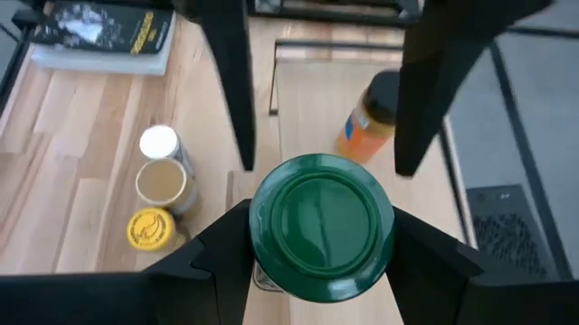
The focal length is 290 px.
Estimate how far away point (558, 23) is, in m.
1.819
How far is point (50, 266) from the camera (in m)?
0.398
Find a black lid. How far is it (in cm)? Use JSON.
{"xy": [381, 97], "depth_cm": 24.0}
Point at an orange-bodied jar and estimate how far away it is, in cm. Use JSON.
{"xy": [366, 132], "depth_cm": 27.4}
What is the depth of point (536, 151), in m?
1.456
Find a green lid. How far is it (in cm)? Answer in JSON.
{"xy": [322, 213], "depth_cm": 8.7}
